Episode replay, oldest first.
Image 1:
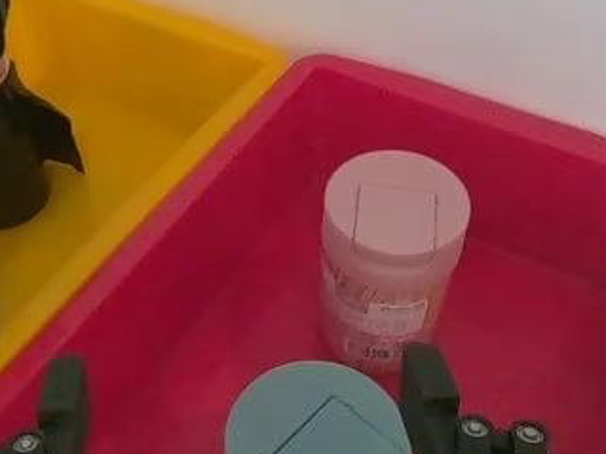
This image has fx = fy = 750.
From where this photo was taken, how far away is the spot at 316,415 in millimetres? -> 205
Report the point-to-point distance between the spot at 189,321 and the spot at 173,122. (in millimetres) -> 128
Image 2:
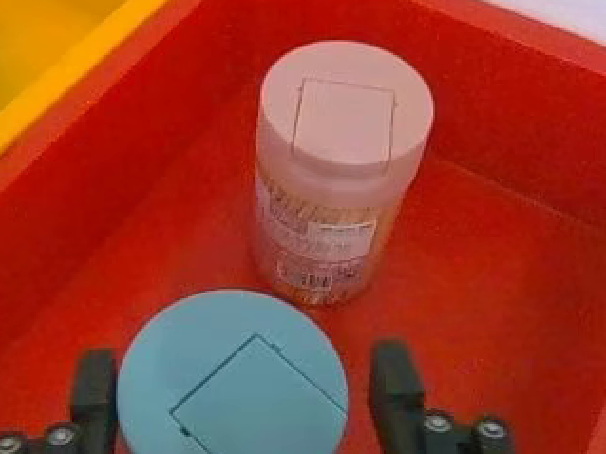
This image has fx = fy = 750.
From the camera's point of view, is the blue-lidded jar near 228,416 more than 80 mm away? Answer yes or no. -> Yes
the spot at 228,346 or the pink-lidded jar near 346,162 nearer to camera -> spot at 228,346
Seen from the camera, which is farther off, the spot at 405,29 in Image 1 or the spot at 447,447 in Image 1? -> spot at 405,29 in Image 1
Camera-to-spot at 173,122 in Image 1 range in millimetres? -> 396
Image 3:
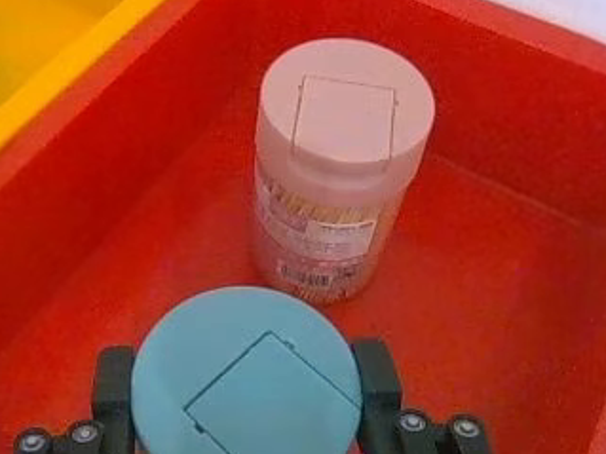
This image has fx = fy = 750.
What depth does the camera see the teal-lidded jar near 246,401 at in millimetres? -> 143
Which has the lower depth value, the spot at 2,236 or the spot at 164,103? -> spot at 2,236
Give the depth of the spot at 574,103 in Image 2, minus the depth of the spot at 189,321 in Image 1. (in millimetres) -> -48
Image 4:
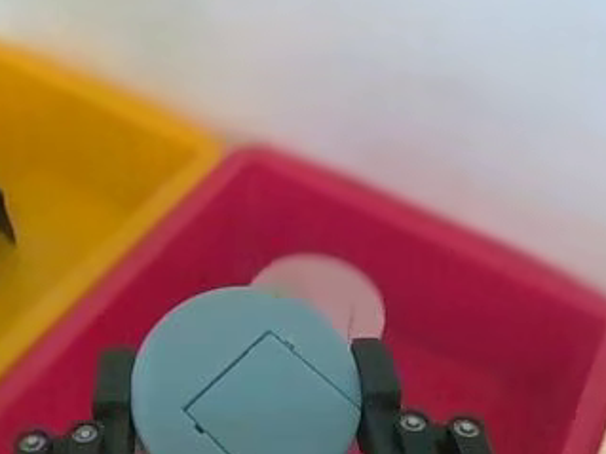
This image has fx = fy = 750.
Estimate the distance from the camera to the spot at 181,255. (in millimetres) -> 315
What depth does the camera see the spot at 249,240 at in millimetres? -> 364
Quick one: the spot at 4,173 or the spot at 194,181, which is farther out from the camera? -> spot at 4,173
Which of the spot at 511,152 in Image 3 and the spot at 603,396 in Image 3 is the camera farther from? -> spot at 511,152 in Image 3
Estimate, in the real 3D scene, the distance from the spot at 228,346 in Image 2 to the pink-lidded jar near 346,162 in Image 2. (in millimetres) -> 64
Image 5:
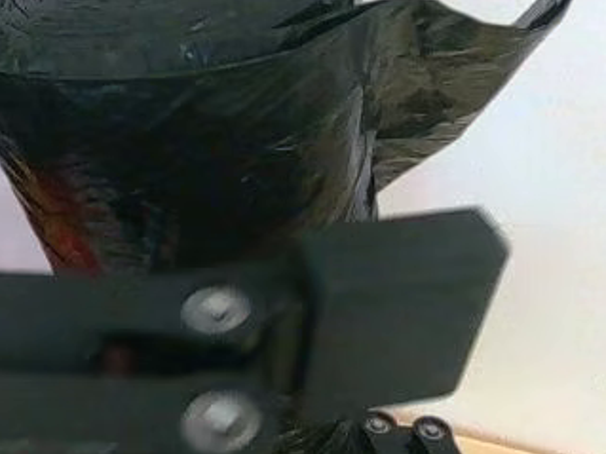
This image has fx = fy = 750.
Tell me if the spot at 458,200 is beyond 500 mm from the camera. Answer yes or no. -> No
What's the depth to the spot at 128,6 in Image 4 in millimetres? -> 350
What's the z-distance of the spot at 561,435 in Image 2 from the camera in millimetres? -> 210
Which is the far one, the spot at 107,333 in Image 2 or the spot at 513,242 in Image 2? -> spot at 513,242 in Image 2
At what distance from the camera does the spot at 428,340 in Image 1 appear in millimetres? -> 304
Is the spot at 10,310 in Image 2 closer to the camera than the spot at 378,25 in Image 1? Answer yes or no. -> Yes
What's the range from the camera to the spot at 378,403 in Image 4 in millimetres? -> 149
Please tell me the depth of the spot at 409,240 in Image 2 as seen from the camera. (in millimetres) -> 289
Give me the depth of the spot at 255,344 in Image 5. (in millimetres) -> 66
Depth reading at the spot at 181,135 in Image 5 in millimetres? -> 82
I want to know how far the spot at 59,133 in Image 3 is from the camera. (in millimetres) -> 214
